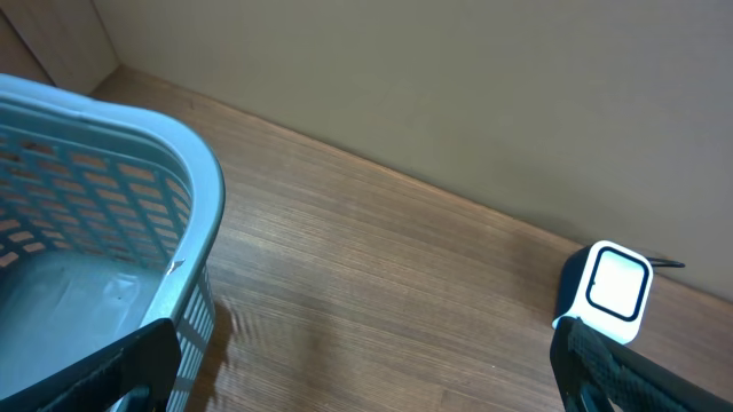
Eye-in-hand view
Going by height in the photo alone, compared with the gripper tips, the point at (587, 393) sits lower.
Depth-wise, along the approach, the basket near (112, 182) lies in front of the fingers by 21 centimeters.
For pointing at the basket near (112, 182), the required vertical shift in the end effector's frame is down.
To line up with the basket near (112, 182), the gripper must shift left.
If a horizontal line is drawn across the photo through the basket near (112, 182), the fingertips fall below it.
